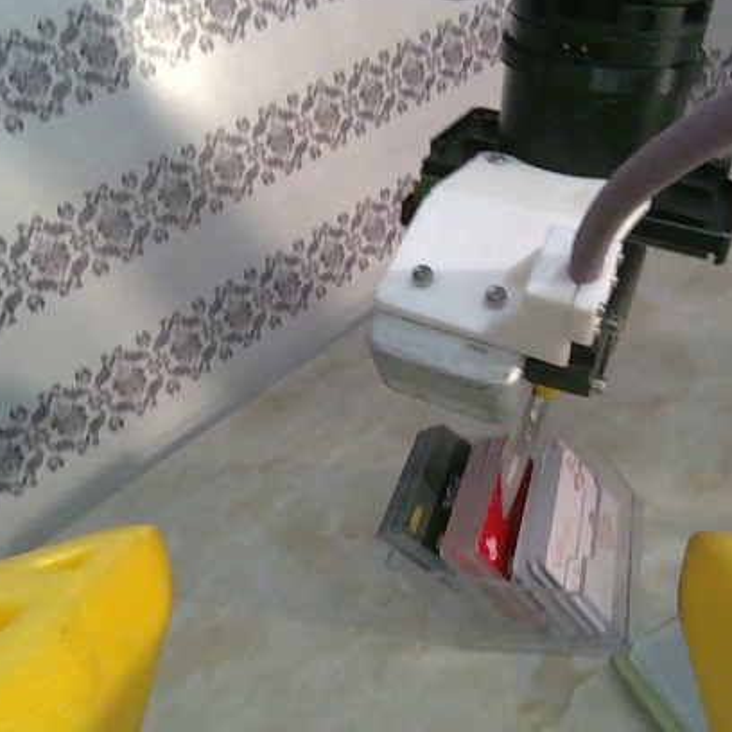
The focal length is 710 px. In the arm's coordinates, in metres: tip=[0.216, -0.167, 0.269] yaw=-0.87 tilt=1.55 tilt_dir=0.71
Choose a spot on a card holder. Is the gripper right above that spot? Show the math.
Card holder: pixel (488, 614)
Where the gripper would land: below the image
Error right in the image ≈ -0.040 m
Error up in the image ≈ 0.185 m
Image right, in the arm's axes = (cos(yaw), sin(yaw)) = (cos(-0.87), sin(-0.87)) = (0.645, -0.764)
Image up, in the arm's axes = (-sin(yaw), cos(yaw)) = (0.764, 0.645)
Move = error right · image right + error up · image up = -0.040 · (0.645, -0.764) + 0.185 · (0.764, 0.645) = (0.116, 0.150) m
Goal = tip + move = (0.216, -0.167) + (0.116, 0.150) = (0.332, -0.017) m
Distance to move = √(0.116² + 0.150²) = 0.190 m
Lined up (within 0.02 m)? 0.190 ≥ 0.02, so no
